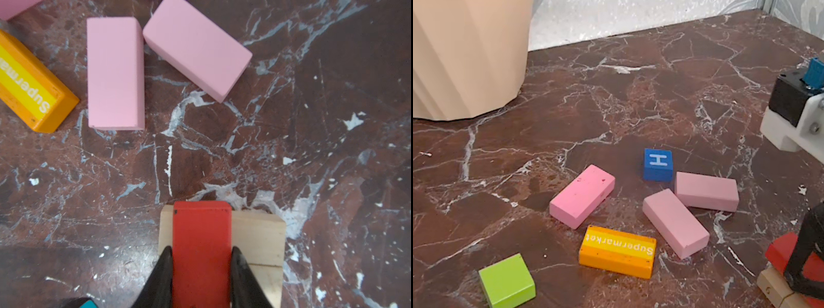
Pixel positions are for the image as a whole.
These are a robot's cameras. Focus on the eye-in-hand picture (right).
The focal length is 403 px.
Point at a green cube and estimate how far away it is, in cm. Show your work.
Pixel: (507, 285)
Endpoints: (497, 263), (516, 306)
Apparent size = √((516 - 497)² + (306 - 263)²) = 47 px
True size ≈ 3.2 cm
Depth = focal length × true size / apparent size = 403 × 3.2 / 47 = 27.4 cm
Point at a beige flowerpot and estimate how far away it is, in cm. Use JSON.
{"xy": [428, 21], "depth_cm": 35.9}
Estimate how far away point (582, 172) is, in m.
0.38
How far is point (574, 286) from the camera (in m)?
0.31
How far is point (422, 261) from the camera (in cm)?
30.6
